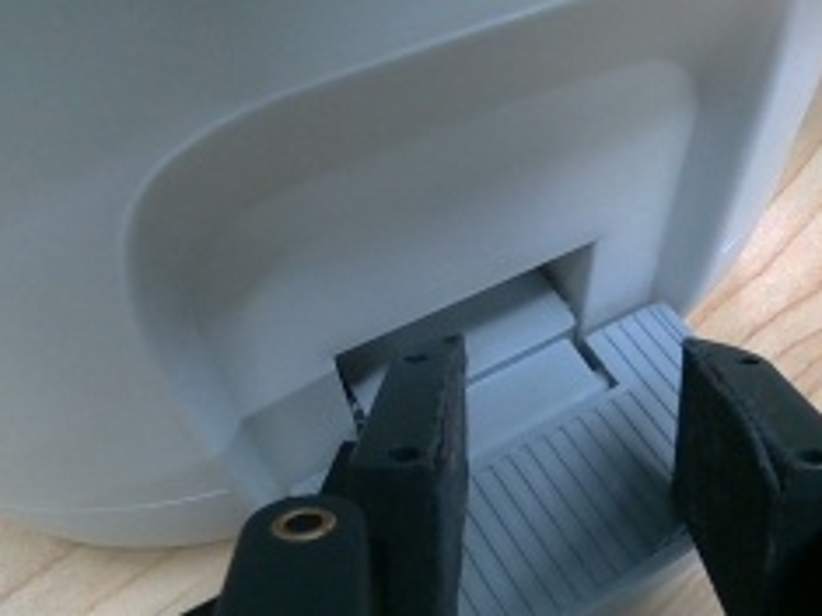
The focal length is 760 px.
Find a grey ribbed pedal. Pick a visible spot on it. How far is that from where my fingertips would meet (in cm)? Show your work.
Where the fingertips would meet: at (565, 415), depth ≈ 11.4 cm
Grey ribbed pedal: at (575, 530), depth ≈ 9.6 cm
Ahead = object depth − fingertip depth = 9.6 − 11.4 = -1.8 cm
Right of the fingertips ≈ 0.0 cm
Down from the fingertips ≈ 1.3 cm
Distance = √(ahead² + right² + down²) = √((-1.8)² + 0.0² + 1.3²) = 2.2 cm
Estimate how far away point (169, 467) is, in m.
0.090
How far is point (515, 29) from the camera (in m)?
0.065
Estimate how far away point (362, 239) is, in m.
0.084
